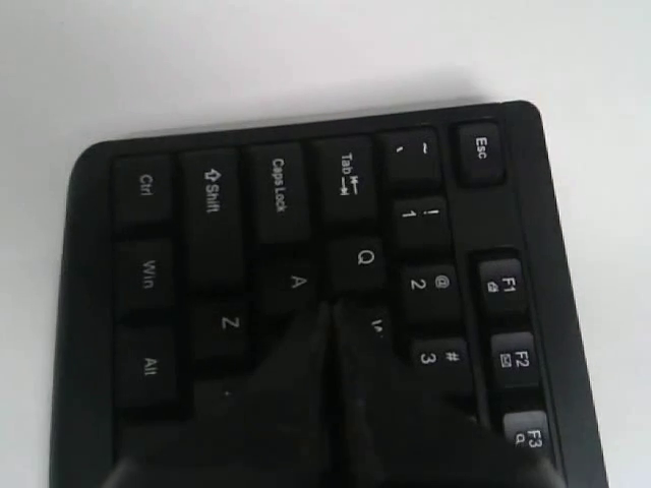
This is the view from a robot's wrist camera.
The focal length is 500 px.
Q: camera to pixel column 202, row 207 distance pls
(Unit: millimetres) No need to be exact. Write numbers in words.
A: One hundred thirty-eight millimetres
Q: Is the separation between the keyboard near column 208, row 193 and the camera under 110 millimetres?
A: No
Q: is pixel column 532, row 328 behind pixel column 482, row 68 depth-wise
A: No
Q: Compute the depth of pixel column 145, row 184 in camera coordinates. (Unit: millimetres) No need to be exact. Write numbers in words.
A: One hundred forty millimetres
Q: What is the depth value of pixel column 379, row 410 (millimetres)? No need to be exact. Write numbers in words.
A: Sixty-nine millimetres
